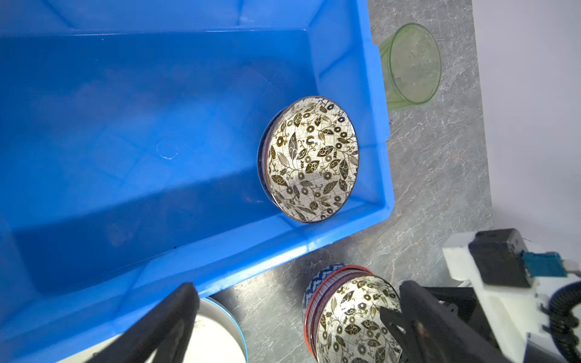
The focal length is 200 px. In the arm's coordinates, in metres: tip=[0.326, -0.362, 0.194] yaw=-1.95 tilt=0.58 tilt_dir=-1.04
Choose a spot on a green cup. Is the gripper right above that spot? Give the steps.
Green cup: at (410, 52)
Where the gripper would land: (240, 219)
Gap right in the image ≈ 0.173 m
Gap up in the image ≈ 0.177 m
Image right, in the arm's axes = (cos(yaw), sin(yaw)) = (cos(-1.95), sin(-1.95)) = (-0.370, -0.929)
Image up, in the arm's axes = (-sin(yaw), cos(yaw)) = (0.929, -0.370)
Move = gap right × image right + gap up × image up = 0.173 × (-0.370, -0.929) + 0.177 × (0.929, -0.370) = (0.100, -0.226) m
Target = tip + move = (0.326, -0.362) + (0.100, -0.226) = (0.426, -0.588) m
Length of the move = √(0.100² + (-0.226)²) = 0.247 m
Lined up (within 0.02 m)? 0.247 ≥ 0.02, so no
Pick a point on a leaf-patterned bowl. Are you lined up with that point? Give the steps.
Leaf-patterned bowl: at (309, 146)
Where the gripper would land: (240, 219)
Gap right in the image ≈ 0.080 m
Gap up in the image ≈ 0.083 m
Image right, in the arm's axes = (cos(yaw), sin(yaw)) = (cos(-1.95), sin(-1.95)) = (-0.370, -0.929)
Image up, in the arm's axes = (-sin(yaw), cos(yaw)) = (0.929, -0.370)
Move = gap right × image right + gap up × image up = 0.080 × (-0.370, -0.929) + 0.083 × (0.929, -0.370) = (0.048, -0.105) m
Target = tip + move = (0.326, -0.362) + (0.048, -0.105) = (0.374, -0.467) m
Length of the move = √(0.048² + (-0.105)²) = 0.115 m
Lined up (within 0.02 m)? 0.115 ≥ 0.02, so no
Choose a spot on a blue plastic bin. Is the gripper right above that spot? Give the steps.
Blue plastic bin: at (144, 91)
Where the gripper would land: (240, 219)
Gap right in the image ≈ -0.097 m
Gap up in the image ≈ 0.133 m
Image right, in the arm's axes = (cos(yaw), sin(yaw)) = (cos(-1.95), sin(-1.95)) = (-0.370, -0.929)
Image up, in the arm's axes = (-sin(yaw), cos(yaw)) = (0.929, -0.370)
Move = gap right × image right + gap up × image up = -0.097 × (-0.370, -0.929) + 0.133 × (0.929, -0.370) = (0.159, 0.041) m
Target = tip + move = (0.326, -0.362) + (0.159, 0.041) = (0.485, -0.321) m
Length of the move = √(0.159² + 0.041²) = 0.164 m
Lined up (within 0.02 m)? 0.164 ≥ 0.02, so no
